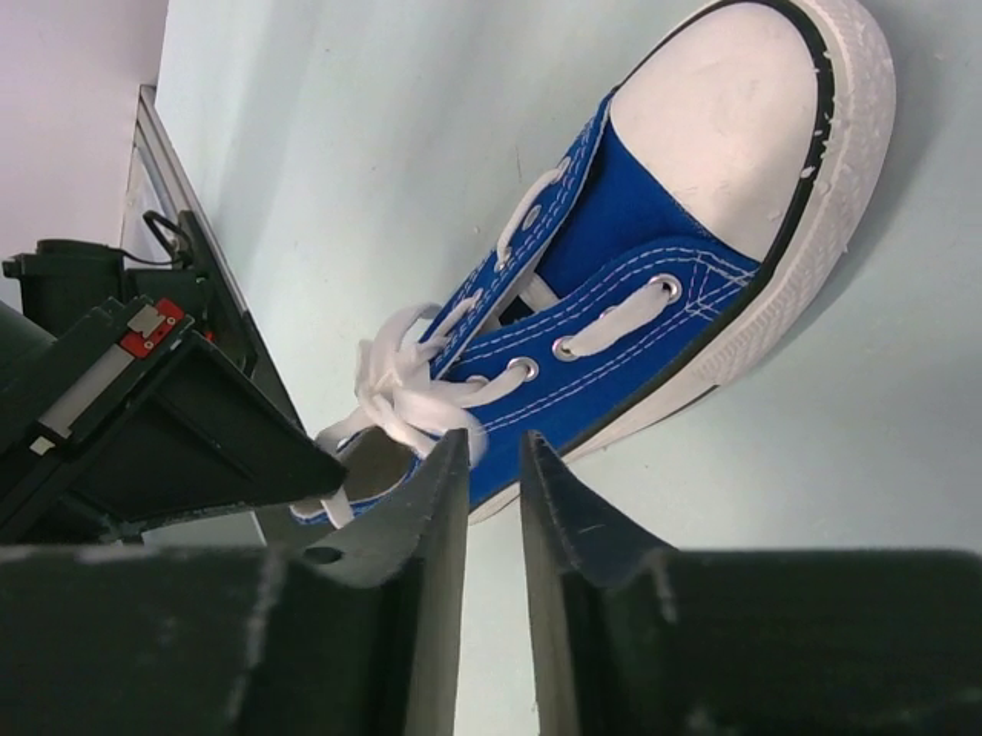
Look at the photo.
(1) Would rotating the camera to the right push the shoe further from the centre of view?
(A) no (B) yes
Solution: A
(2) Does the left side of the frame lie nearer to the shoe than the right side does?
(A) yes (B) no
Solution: B
